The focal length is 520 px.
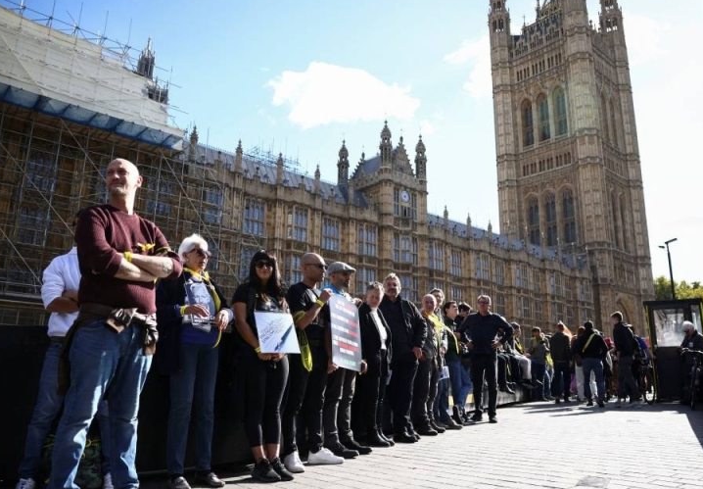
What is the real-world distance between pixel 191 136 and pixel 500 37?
56.1 meters

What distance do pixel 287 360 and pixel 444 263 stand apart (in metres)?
36.0

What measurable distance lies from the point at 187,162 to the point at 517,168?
169ft

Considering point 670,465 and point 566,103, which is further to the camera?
point 566,103

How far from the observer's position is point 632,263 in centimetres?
6136

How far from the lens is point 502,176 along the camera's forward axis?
2628 inches

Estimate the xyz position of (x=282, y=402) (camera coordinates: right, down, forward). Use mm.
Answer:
(-646, 1482, 4949)

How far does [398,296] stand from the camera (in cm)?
709

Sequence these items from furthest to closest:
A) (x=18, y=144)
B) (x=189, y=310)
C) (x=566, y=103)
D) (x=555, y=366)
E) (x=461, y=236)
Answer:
1. (x=566, y=103)
2. (x=461, y=236)
3. (x=18, y=144)
4. (x=555, y=366)
5. (x=189, y=310)

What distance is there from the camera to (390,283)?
6.79m

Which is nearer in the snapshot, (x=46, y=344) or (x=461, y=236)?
(x=46, y=344)

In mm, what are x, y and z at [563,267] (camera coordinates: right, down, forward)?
(21760, 2316, 53148)

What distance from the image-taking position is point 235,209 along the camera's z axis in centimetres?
2740

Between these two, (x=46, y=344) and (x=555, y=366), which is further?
(x=555, y=366)

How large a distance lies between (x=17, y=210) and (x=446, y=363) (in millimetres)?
16055

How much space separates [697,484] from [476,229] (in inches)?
1888

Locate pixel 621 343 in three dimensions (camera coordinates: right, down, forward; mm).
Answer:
(6020, 2208, 11520)

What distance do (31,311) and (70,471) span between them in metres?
17.8

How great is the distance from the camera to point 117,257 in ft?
9.88

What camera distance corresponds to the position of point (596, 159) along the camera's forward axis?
192 feet

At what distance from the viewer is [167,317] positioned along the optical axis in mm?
4104

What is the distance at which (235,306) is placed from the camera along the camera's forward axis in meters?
4.58

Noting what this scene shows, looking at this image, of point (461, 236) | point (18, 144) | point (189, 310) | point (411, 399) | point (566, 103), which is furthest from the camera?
point (566, 103)
